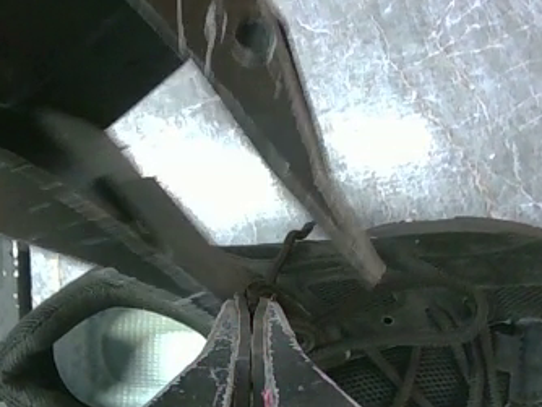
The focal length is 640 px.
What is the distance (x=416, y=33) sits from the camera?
0.317 metres

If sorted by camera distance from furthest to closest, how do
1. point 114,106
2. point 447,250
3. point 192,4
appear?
point 447,250
point 114,106
point 192,4

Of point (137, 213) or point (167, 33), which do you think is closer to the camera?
point (167, 33)

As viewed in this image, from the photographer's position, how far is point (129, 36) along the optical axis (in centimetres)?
13.8

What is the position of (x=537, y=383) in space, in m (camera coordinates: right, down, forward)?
(0.090, 0.061, 0.212)

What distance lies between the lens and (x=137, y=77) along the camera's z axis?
15.5 cm

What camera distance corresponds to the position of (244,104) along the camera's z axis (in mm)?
126

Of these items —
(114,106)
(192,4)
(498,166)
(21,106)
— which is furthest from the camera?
(498,166)

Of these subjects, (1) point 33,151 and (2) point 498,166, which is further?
(2) point 498,166

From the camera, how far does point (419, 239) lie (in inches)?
10.15

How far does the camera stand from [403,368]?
0.683 feet

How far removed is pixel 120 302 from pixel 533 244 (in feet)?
0.524

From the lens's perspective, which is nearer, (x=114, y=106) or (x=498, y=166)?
(x=114, y=106)

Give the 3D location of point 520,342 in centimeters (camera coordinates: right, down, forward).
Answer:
(8.6, 4.8, 21.7)

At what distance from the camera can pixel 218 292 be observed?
0.157m

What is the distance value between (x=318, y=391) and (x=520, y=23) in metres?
0.265

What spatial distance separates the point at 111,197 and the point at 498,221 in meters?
0.197

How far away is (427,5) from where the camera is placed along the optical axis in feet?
1.040

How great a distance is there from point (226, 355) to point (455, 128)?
0.751 ft

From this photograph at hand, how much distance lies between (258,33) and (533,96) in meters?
0.219

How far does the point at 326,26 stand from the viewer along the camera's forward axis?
12.98 inches

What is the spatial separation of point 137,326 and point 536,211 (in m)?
0.187

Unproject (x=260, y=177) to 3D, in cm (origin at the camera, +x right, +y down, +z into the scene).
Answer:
(-0.6, -1.3, 32.7)
